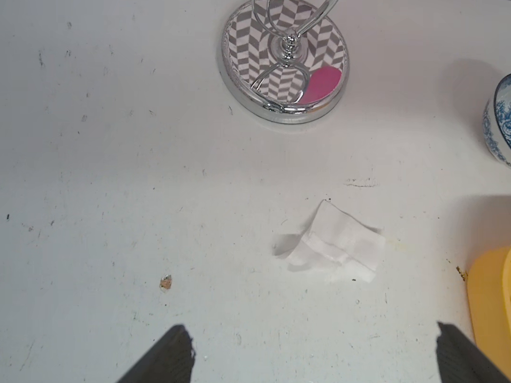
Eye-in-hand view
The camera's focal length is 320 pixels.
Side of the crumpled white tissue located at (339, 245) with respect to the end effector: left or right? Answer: It's right for the crumpled white tissue located at (339, 245).
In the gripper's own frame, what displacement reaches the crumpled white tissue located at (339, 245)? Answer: The TCP reaches the crumpled white tissue located at (339, 245) after a tool-frame translation of 1.9 in to the right, 5.4 in down and 7.1 in forward.
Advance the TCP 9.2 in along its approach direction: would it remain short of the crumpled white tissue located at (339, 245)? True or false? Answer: False.
